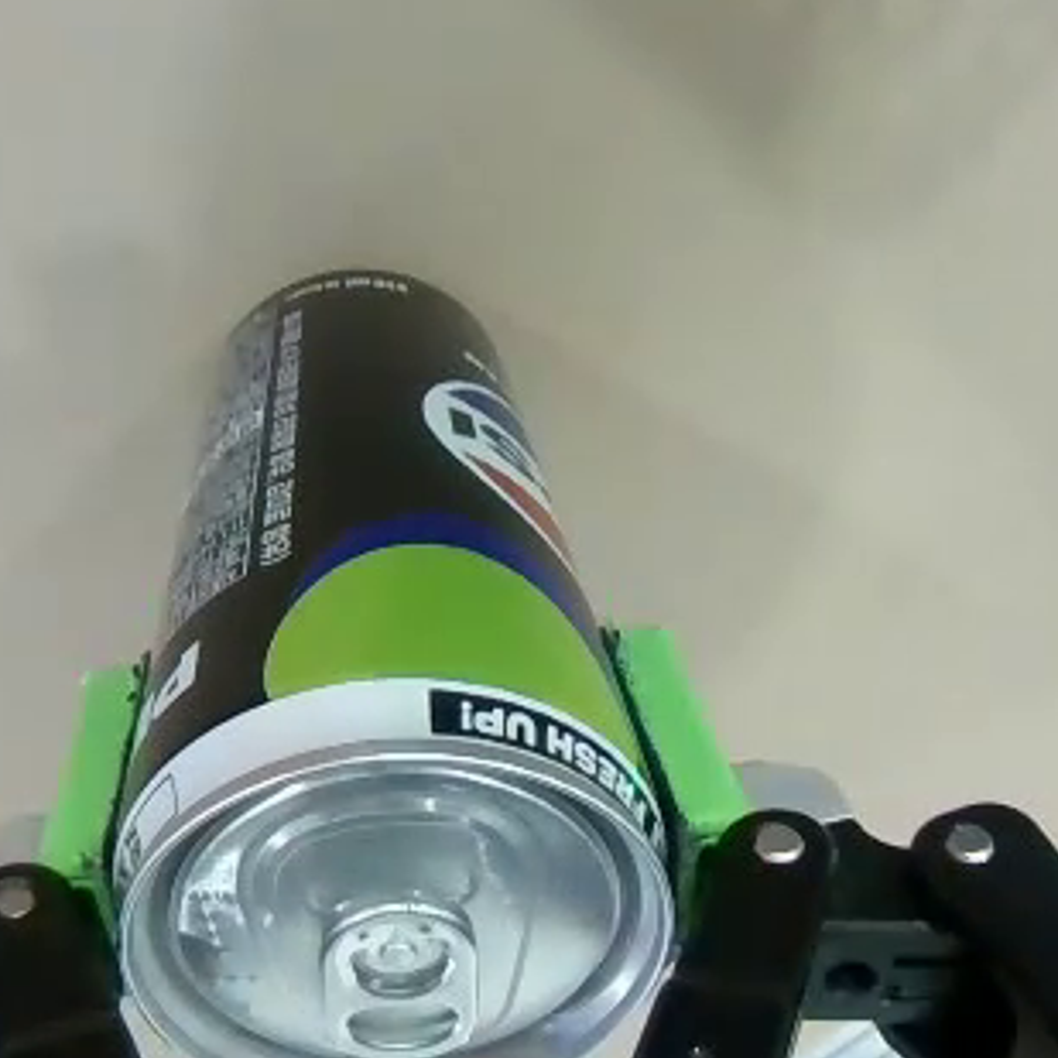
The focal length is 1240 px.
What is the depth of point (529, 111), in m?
0.223
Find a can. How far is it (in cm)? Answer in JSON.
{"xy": [388, 847], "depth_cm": 10.5}
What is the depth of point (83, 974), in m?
0.091
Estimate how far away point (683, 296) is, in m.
0.236
